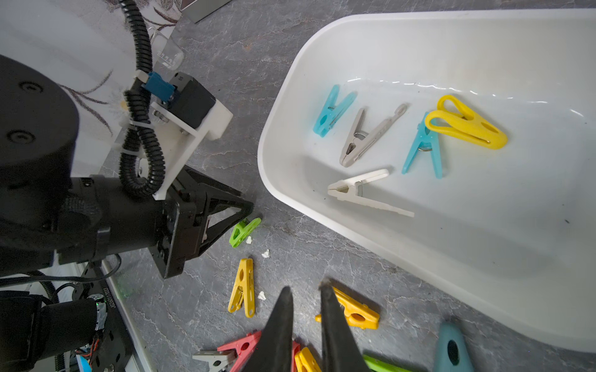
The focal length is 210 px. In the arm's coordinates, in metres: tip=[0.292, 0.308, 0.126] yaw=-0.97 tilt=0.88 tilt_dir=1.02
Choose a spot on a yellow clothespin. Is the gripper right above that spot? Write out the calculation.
Yellow clothespin: pixel (354, 314)
Where the gripper would land: (358, 277)
Error right in the picture: about -0.004 m
Error up in the picture: about -0.027 m
Picture right, in the arm's axes = (cos(yaw), sin(yaw)) = (cos(-0.97), sin(-0.97)) = (0.565, -0.825)
Picture up, in the arm's axes = (-sin(yaw), cos(yaw)) = (0.825, 0.565)
Move = error right * picture right + error up * picture up = -0.004 * (0.565, -0.825) + (-0.027) * (0.825, 0.565) = (-0.025, -0.012) m
Target = tip + move = (0.292, 0.308) + (-0.025, -0.012) = (0.267, 0.296) m
Distance to move = sqrt((-0.025)^2 + (-0.012)^2) = 0.028 m
Lined up (within 0.02 m)? 0.028 >= 0.02, so no
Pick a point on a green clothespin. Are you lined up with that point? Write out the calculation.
Green clothespin: pixel (244, 231)
Where the gripper would land: (358, 277)
Error right in the picture: about -0.127 m
Error up in the picture: about 0.042 m
Picture right, in the arm's axes = (cos(yaw), sin(yaw)) = (cos(-0.97), sin(-0.97)) = (0.565, -0.825)
Picture up, in the arm's axes = (-sin(yaw), cos(yaw)) = (0.825, 0.565)
Move = error right * picture right + error up * picture up = -0.127 * (0.565, -0.825) + 0.042 * (0.825, 0.565) = (-0.037, 0.129) m
Target = tip + move = (0.292, 0.308) + (-0.037, 0.129) = (0.255, 0.437) m
Distance to move = sqrt((-0.037)^2 + 0.129^2) = 0.134 m
Lined up (within 0.02 m)? 0.134 >= 0.02, so no
